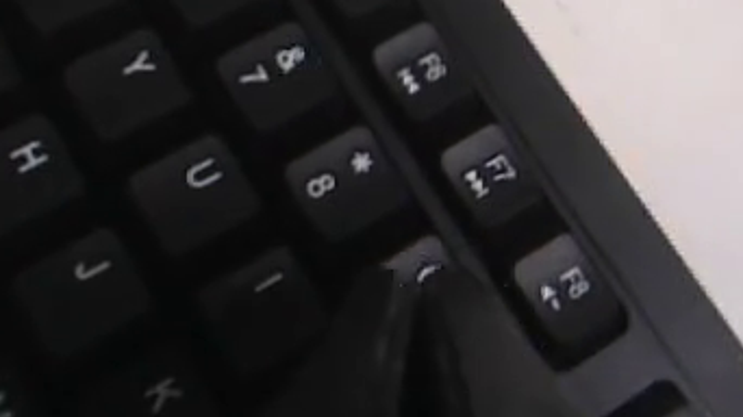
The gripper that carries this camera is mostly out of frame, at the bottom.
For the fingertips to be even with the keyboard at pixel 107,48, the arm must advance 4.7 centimetres.
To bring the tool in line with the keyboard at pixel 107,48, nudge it left.
